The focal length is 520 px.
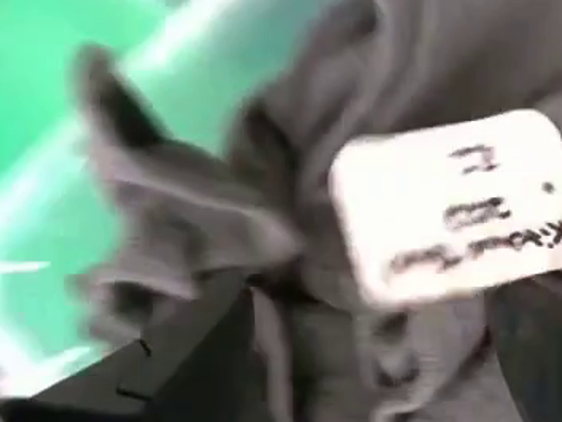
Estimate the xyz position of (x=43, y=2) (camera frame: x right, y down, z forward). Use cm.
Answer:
(-14.7, -13.0, 33.1)

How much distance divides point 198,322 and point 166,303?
0.273ft

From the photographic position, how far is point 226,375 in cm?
8.4

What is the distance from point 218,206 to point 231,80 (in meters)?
0.178

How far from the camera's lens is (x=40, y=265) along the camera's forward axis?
32.8cm

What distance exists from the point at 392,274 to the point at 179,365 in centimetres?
4.4

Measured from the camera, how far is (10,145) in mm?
334

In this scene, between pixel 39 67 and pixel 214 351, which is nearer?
pixel 214 351

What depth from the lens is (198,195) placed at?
5.64 inches

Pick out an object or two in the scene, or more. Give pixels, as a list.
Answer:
- white tag [465,207]

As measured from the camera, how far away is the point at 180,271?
5.96 inches

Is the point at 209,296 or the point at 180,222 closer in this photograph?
the point at 209,296

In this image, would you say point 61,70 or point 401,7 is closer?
point 401,7

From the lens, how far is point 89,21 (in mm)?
325

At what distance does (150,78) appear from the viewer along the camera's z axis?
1.039 feet

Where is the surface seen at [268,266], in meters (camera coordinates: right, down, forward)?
(-0.004, 0.017, 0.161)

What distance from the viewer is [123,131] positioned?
0.466 feet

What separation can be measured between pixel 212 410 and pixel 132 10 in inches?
11.65
